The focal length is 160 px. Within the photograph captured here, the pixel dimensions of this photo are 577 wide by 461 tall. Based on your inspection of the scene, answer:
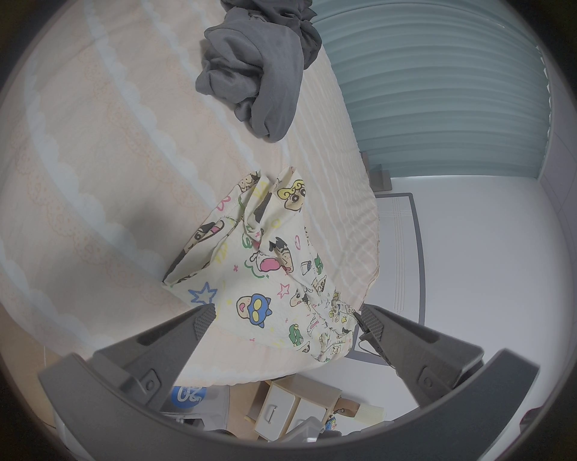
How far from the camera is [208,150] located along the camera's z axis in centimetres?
13.4

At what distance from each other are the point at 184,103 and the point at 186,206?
0.103 meters

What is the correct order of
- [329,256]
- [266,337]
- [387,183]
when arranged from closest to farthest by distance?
[266,337]
[329,256]
[387,183]

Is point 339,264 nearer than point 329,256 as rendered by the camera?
No

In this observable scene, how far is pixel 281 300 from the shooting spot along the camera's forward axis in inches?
8.43

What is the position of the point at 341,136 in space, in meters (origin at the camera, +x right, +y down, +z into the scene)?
(0.237, -0.422, 0.614)

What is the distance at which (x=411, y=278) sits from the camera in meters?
0.896

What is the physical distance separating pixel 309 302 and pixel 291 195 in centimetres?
20.6

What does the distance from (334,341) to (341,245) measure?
31.7cm

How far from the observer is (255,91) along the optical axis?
132mm

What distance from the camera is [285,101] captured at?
0.152 meters

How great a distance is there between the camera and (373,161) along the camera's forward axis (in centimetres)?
155.2

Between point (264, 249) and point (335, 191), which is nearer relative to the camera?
point (264, 249)

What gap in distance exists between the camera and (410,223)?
113.9 cm

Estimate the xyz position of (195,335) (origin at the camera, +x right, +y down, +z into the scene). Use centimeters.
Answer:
(-5.0, 5.8, 6.7)

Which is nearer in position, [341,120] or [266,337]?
[266,337]

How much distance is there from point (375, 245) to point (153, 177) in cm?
96.7

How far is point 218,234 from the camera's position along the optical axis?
132 millimetres

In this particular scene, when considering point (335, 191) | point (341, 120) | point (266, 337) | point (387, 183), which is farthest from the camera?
point (387, 183)

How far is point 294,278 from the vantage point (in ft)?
0.723

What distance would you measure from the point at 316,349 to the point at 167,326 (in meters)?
0.364

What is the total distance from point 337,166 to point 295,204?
1.359 feet

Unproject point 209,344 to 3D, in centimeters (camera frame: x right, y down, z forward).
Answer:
(-8.0, 11.5, 12.6)
